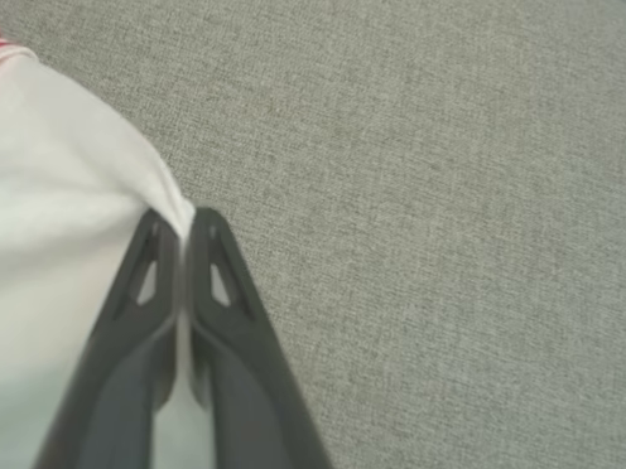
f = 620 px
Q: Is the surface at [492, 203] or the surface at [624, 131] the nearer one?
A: surface at [492, 203]
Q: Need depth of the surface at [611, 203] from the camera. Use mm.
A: 270
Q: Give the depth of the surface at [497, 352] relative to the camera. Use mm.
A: 231
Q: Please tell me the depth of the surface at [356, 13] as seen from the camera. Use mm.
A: 252
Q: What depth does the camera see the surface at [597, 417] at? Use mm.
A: 241
